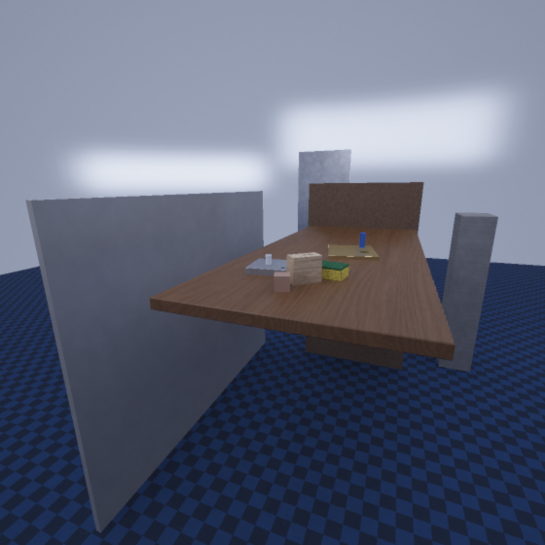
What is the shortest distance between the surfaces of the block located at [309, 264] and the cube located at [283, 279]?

13 mm

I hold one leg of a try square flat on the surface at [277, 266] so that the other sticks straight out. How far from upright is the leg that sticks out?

1 deg

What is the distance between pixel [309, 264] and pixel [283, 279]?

93 mm

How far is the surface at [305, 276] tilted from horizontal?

90 deg

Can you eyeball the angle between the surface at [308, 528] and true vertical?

90 deg

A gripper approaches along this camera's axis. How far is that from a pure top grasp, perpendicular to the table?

75 deg

